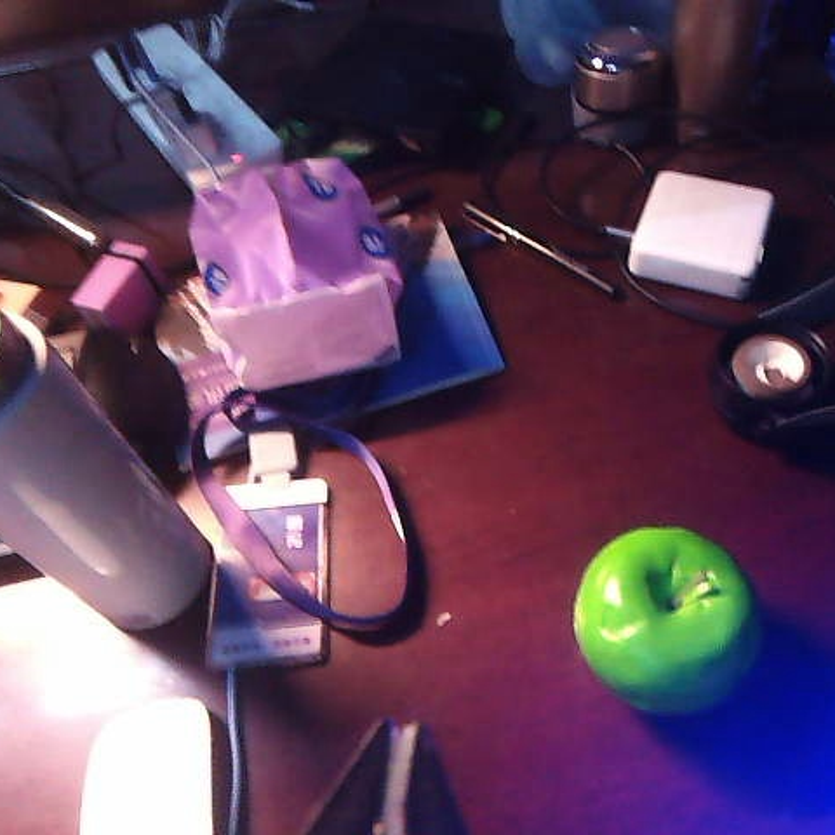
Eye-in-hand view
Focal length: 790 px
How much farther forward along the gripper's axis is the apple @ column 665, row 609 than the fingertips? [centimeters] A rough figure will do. Around 19cm to go.
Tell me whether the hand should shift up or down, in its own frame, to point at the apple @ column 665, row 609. It's down in the gripper's frame.
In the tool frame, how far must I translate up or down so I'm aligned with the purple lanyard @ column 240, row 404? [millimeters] You'd move 145mm down.
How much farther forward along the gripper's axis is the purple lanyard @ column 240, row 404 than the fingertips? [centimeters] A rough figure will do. Around 36cm to go.
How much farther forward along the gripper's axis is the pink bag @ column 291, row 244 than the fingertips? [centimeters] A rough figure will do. Around 37cm to go.
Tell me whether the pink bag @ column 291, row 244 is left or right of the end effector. For the pink bag @ column 291, row 244, it's left.
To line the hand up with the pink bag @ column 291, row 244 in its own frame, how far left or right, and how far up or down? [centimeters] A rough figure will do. Go 10cm left and 5cm down.
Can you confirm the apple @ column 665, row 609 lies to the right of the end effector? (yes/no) Yes
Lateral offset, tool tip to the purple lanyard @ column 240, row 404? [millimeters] Roughly 138mm left.
